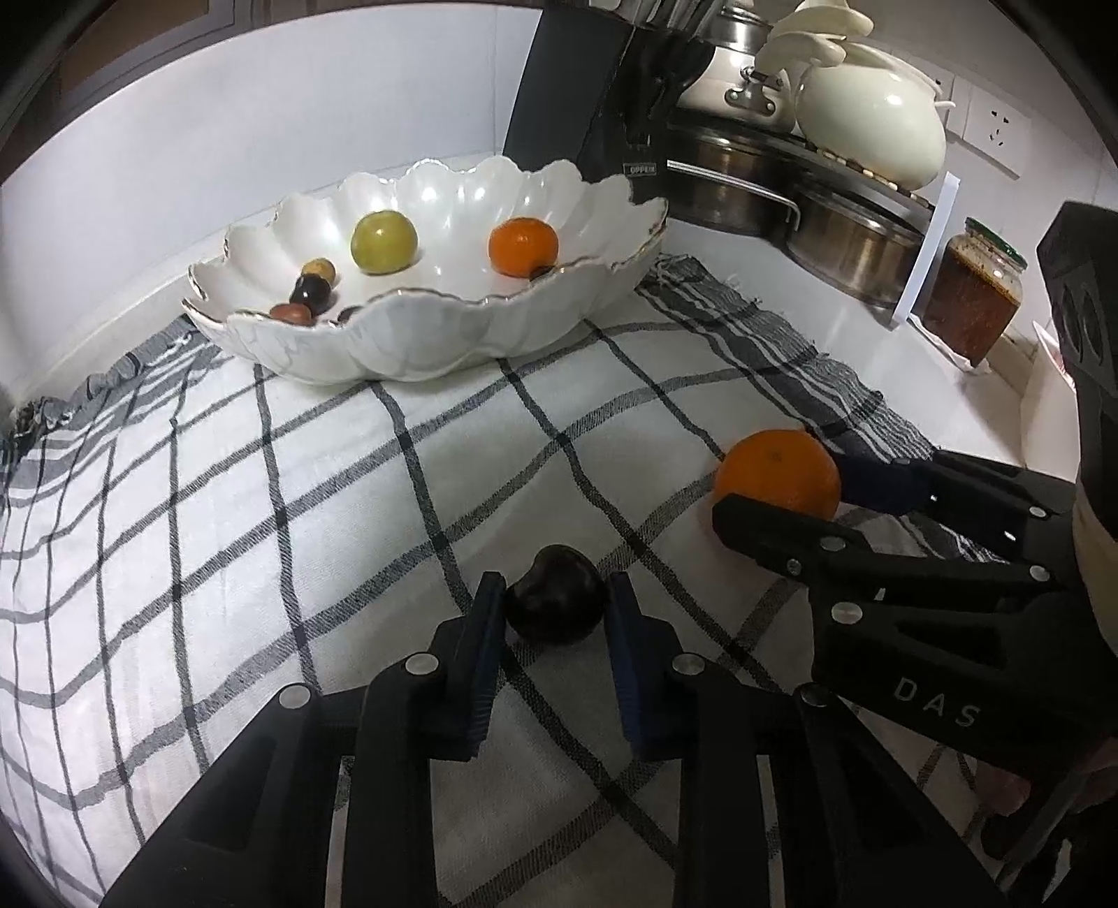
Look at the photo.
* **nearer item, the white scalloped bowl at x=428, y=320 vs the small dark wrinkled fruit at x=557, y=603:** The small dark wrinkled fruit
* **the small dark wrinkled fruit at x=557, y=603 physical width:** 0.024m
